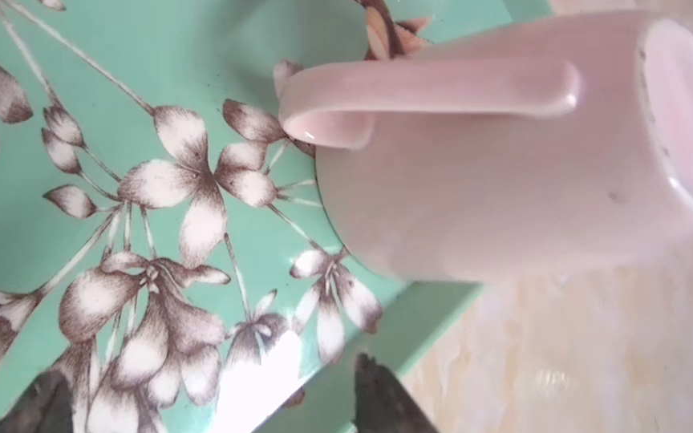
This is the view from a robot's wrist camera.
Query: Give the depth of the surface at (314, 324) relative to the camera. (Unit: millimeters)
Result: It's about 208 millimeters away.
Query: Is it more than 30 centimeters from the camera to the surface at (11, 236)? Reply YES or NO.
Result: NO
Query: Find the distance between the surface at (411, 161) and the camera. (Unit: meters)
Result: Approximately 0.182 meters.
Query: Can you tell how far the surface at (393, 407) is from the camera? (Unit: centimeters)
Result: It's about 9.3 centimeters away.
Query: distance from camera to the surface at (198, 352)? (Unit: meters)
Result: 0.175 meters.
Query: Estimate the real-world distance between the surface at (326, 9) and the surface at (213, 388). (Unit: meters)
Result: Around 0.147 meters, point to point.
